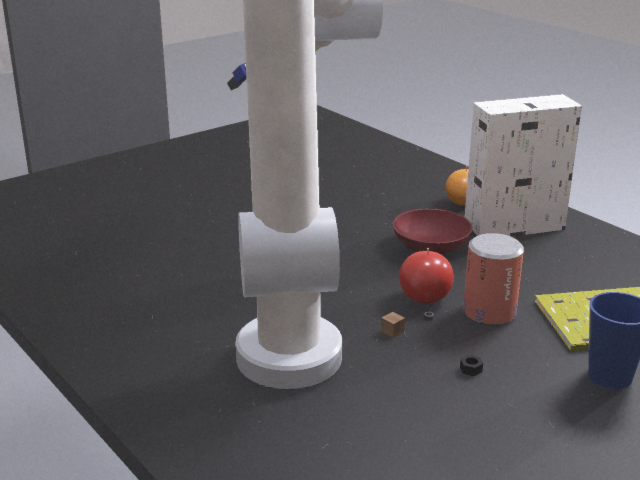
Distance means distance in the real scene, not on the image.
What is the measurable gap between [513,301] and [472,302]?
5.6 cm

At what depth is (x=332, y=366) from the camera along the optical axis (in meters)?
1.145

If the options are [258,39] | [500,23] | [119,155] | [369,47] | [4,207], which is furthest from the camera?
[500,23]

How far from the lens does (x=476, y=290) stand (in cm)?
124.7

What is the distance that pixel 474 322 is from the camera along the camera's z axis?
1.272 m

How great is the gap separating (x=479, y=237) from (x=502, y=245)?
1.44 inches

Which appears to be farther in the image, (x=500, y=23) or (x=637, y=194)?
(x=500, y=23)

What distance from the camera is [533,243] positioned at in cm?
149.0

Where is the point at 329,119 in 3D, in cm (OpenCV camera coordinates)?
(2.1, -26.8, 203.4)

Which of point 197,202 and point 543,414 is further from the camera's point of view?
point 197,202

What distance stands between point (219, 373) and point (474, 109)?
0.604m

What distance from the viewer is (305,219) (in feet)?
3.522

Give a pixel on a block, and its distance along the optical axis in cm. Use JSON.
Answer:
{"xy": [392, 324], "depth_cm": 122.8}

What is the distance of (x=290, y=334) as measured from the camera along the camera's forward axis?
1.124 m

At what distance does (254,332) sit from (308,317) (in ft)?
0.312

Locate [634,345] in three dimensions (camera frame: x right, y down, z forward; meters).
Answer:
(0.378, 0.127, 1.097)

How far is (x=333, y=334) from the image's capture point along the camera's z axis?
1.179 m

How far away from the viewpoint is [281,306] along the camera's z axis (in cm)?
110.7

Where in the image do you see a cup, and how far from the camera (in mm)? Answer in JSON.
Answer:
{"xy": [614, 339], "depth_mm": 1094}
